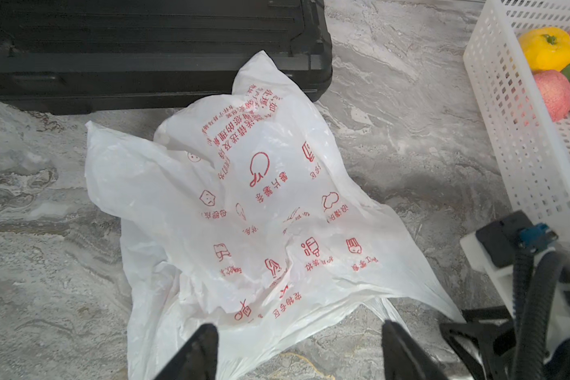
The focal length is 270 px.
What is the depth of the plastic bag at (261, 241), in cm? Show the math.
Actual size ≈ 22.7 cm
Edge pixels: (217, 95), (293, 345)
Size in pixels = √((293 − 217)² + (345 − 95)²) = 261 px
Depth = focal length × actual size ÷ size in pixels = 270 × 22.7 ÷ 261 = 23.5 cm
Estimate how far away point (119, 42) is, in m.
0.278
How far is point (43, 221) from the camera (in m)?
0.286
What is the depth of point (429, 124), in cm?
38.6
